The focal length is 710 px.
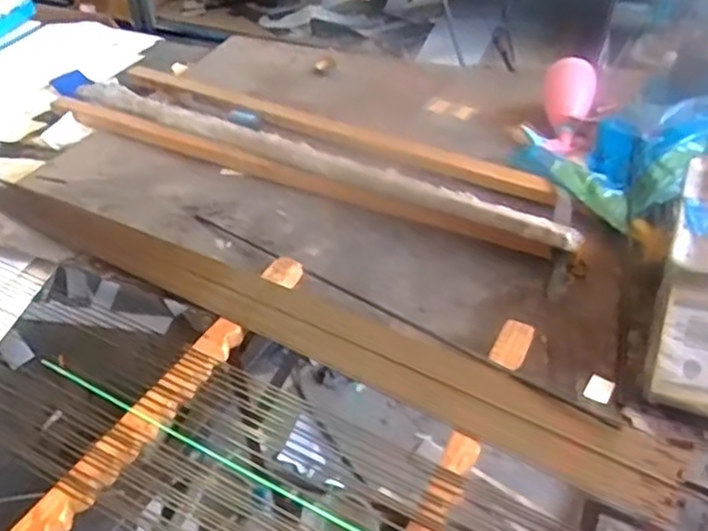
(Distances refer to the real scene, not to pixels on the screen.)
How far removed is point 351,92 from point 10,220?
0.664m

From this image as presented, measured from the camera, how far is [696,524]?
4.646 feet

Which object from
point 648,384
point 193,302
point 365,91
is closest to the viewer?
point 648,384

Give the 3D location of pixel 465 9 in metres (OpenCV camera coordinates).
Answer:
(0.304, -0.699, 1.964)

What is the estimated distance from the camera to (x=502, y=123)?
1169 millimetres

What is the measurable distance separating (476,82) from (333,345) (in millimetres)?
695

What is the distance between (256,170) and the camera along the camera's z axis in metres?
1.115

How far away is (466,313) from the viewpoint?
33.86 inches

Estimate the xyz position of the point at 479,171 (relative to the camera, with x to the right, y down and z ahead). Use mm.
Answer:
(181, -136, 1039)

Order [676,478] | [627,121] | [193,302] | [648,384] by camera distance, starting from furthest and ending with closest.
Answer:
[627,121] > [193,302] > [648,384] > [676,478]

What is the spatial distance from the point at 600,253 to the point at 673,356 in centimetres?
22.6

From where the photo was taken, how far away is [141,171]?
1.139 m

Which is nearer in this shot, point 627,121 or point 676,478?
point 676,478

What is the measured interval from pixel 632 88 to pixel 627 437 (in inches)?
25.89

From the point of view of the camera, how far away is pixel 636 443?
2.148 feet

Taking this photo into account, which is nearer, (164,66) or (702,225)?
(702,225)

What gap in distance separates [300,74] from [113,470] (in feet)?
3.016

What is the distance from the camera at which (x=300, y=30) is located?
219.9cm

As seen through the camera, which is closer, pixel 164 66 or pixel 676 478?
pixel 676 478

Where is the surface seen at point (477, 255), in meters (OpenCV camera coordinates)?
(0.162, -0.013, 0.942)

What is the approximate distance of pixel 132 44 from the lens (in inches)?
58.31

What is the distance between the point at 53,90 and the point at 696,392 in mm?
1230

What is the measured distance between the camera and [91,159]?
1.170 metres
